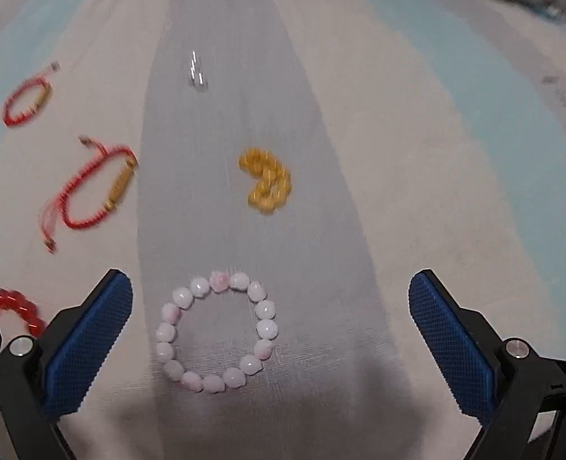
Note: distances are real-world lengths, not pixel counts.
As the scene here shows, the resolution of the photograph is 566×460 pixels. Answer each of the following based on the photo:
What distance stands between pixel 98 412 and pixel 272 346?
0.113 m

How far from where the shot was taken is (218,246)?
217 mm

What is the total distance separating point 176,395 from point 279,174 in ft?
0.532

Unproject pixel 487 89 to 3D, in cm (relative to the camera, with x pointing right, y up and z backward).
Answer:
(23.8, 15.1, -32.2)

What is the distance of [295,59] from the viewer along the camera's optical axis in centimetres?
31.6

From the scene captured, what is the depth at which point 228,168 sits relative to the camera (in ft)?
0.805

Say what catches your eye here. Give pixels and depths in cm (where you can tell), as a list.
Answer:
- soft bedsheet [461,128]: 28.5 cm
- pink bead bracelet [216,331]

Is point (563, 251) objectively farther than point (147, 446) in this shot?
Yes

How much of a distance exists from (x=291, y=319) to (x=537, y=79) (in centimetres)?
45.1

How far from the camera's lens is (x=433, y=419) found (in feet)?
0.573

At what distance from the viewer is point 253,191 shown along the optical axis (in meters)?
0.238

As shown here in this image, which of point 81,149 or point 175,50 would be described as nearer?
point 81,149

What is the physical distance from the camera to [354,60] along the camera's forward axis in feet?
1.062

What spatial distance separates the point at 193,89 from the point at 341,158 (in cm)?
14.5

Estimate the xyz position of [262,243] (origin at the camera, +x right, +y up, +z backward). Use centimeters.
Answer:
(-1.3, -0.9, -22.2)

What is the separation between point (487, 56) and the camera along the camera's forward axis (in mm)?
363

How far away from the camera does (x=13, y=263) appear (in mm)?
191

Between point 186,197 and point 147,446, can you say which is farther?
point 186,197
